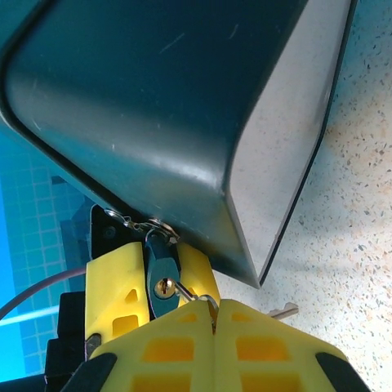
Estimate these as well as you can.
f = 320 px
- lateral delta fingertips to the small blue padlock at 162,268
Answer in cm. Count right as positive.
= -2
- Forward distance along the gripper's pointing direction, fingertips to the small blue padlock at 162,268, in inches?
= 1
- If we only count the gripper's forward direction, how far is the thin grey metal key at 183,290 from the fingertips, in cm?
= 3
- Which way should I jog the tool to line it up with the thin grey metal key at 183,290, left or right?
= left
